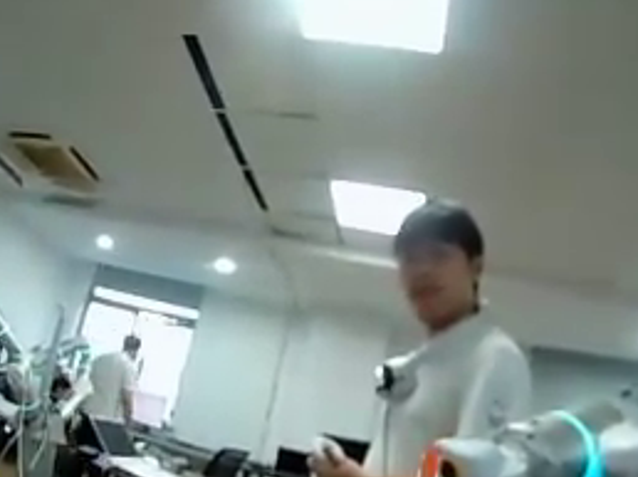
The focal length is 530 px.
**Question:** For the log: distance between point (317, 285) and point (243, 90) in m?
**Answer:** 2.55 metres.

**Question:** For the log: distance between point (446, 147) and point (238, 364) in m?
**Answer:** 3.34 metres.

**Question:** For the log: distance between point (604, 100) and point (40, 307) in m?
**Answer:** 5.67 metres.

**Question:** Is distance camera to point (40, 307) smaller than 8 metres?
**Answer:** Yes.

**Question:** Is it the case that point (95, 238) is closer to the camera than point (446, 147)?
**Answer:** No.

**Question:** Let me know how far beyond point (243, 90) point (238, 364) sits along the viewing direction. (in m)
**Answer:** 2.50 metres.

**Question:** Between point (317, 285) and point (604, 100), which is further from where the shot was taken?
**Answer:** Point (317, 285).

